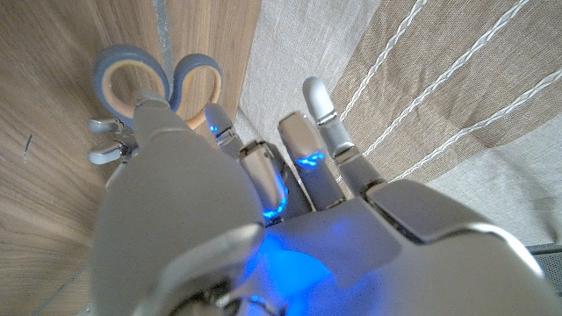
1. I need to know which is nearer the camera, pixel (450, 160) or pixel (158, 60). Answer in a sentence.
Depth-wise, of pixel (450, 160) and pixel (158, 60), the nearer is pixel (158, 60).
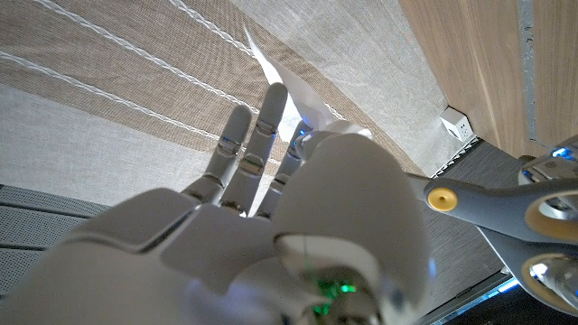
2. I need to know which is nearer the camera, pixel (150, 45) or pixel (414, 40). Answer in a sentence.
Depth-wise, of pixel (150, 45) and pixel (414, 40), the nearer is pixel (150, 45).
